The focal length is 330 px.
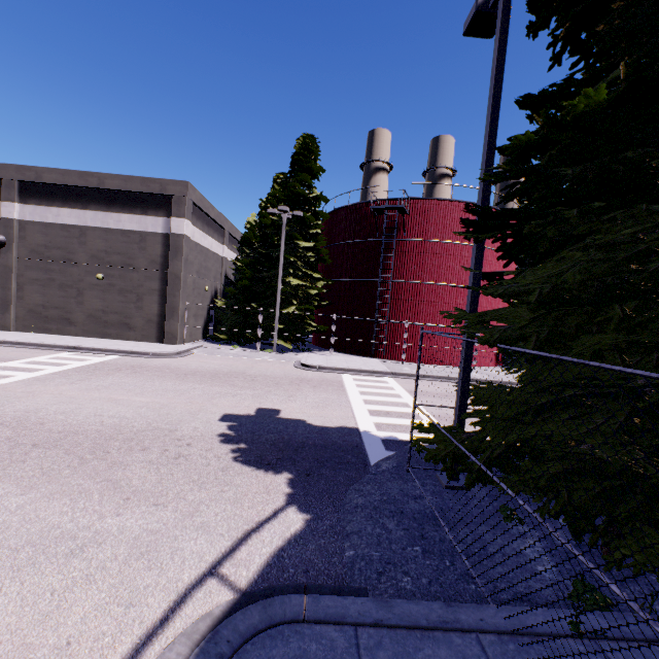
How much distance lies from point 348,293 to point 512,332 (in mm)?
22804

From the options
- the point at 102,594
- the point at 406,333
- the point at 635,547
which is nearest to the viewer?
the point at 635,547

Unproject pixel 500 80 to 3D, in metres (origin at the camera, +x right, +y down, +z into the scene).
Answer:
(3.28, -4.76, 6.31)

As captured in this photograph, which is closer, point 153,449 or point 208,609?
point 208,609

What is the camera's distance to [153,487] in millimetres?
5965

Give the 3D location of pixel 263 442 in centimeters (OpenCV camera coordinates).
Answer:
(-168, 286, 835)

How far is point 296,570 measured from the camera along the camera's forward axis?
171 inches

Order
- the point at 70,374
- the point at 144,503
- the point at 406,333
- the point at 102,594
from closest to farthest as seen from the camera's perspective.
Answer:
the point at 102,594 → the point at 144,503 → the point at 70,374 → the point at 406,333

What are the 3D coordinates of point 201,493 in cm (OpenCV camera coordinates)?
(-230, 294, 590)

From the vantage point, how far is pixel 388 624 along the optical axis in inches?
134

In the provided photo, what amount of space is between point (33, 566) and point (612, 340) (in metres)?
7.41

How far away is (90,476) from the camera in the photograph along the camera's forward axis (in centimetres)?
615

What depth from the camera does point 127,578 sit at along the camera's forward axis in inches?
158

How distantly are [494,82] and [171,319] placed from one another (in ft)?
70.6

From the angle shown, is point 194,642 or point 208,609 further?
point 208,609

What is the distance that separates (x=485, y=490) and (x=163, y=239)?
75.8 feet

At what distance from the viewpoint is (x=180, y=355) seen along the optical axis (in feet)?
64.1

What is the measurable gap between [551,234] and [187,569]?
641 cm

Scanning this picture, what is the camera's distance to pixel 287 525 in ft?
17.2

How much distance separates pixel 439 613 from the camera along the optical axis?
3.57 m

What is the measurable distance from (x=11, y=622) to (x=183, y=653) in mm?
1874

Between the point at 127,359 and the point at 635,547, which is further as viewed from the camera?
the point at 127,359

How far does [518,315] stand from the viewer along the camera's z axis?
17.1ft
